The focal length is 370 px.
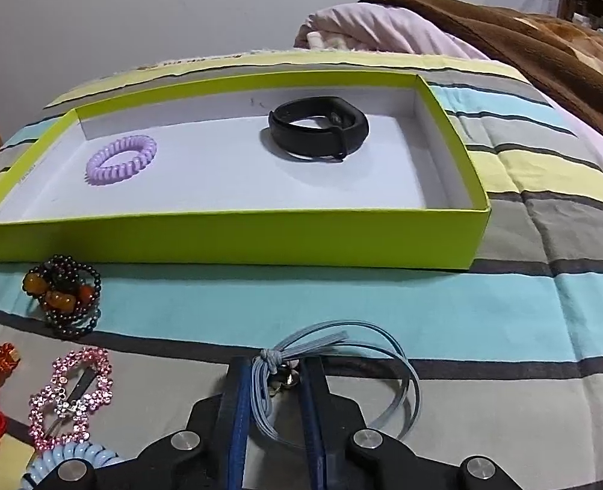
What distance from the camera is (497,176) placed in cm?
19.7

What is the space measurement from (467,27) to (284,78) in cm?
44.4

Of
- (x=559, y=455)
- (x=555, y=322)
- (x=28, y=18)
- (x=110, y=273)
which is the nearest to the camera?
(x=559, y=455)

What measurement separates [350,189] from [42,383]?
177 mm

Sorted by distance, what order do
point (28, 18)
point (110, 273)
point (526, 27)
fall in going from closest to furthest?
1. point (110, 273)
2. point (526, 27)
3. point (28, 18)

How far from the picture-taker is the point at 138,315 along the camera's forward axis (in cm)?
14.7

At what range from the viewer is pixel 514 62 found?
1.489 ft

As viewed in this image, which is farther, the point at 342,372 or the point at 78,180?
the point at 78,180

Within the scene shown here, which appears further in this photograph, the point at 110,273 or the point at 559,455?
the point at 110,273

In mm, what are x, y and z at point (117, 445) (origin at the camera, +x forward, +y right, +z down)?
(107, -66, 71)

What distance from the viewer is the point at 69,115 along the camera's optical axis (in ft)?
0.829

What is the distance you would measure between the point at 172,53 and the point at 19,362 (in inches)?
49.43

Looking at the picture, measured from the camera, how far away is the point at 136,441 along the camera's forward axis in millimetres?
108

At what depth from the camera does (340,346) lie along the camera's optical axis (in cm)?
13.0

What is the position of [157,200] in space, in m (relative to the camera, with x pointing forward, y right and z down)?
(0.199, -0.081, -0.027)

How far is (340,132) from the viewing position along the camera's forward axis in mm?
201

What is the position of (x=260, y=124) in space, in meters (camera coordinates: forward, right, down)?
(0.252, -0.028, -0.086)

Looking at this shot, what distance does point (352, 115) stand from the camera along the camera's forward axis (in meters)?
0.215

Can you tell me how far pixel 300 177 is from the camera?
201 millimetres

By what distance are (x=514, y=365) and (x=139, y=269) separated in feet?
0.553

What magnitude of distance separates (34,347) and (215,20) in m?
1.266

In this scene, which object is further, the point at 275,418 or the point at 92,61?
the point at 92,61

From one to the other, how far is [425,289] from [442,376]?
0.039 metres
